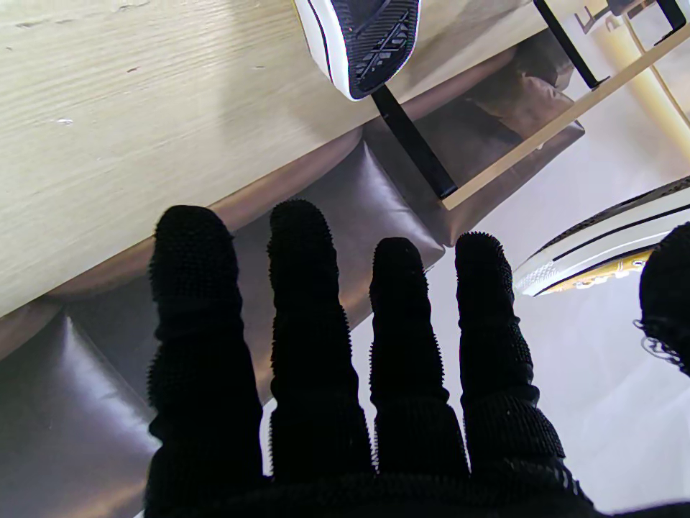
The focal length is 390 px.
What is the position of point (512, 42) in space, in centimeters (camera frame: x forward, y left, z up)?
(65.5, -29.3, 38.1)

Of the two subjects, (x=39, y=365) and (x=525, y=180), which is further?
(x=525, y=180)

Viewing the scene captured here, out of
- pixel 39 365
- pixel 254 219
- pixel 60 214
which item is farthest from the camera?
pixel 254 219

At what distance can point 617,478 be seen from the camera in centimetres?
50.9

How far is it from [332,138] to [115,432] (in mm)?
419

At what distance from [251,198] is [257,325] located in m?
0.157

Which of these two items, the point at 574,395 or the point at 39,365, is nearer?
the point at 39,365

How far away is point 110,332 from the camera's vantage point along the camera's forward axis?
17.26 inches

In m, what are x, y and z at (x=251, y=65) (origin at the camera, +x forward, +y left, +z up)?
(0.277, 0.063, 0.133)

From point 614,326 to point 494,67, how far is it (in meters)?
0.472

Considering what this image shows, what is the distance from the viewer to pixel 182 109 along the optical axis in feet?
0.905

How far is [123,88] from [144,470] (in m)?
0.374

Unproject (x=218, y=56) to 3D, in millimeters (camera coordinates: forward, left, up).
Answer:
(247, 76, 123)

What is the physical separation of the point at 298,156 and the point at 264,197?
2.72 inches

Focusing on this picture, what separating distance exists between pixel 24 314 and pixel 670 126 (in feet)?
3.546

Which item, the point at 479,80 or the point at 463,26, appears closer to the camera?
the point at 463,26

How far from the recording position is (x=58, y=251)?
0.350 meters

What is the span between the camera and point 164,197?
38.8 centimetres

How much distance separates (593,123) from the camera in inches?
26.81

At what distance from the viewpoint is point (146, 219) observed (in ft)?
1.333

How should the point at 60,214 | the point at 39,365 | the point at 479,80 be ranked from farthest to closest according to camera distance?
the point at 479,80 → the point at 39,365 → the point at 60,214

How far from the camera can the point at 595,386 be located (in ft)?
1.761

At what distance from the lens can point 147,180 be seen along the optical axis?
13.26 inches
